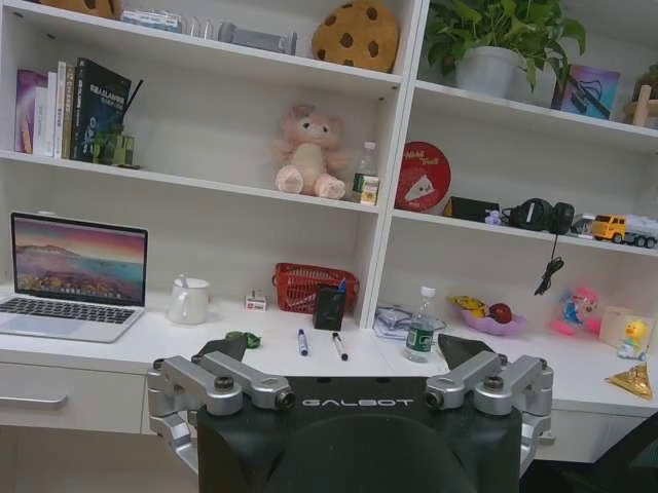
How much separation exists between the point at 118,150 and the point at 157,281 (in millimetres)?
425

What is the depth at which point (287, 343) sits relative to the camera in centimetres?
94.9

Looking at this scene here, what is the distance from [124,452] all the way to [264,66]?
1.245m

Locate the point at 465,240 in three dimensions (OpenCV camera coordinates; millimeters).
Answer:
(491, -28, 1395)

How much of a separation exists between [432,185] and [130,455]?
129.0cm

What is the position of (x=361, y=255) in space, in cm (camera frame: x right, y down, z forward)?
(11.5, 1.9, 124.8)

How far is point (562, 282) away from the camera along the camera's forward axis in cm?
146.3

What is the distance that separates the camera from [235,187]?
1.039 meters

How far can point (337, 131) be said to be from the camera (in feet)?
4.014

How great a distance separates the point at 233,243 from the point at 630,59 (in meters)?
1.461

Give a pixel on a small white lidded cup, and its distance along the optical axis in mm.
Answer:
(190,300), 953 mm

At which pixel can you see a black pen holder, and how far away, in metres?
(329, 306), 1.071 metres

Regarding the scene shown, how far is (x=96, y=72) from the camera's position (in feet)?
3.414

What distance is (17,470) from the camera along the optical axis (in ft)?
4.049

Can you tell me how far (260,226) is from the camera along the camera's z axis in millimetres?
1306

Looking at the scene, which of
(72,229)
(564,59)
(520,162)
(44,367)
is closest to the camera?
(44,367)

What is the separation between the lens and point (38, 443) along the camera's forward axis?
120.3 centimetres

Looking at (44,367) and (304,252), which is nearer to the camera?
(44,367)
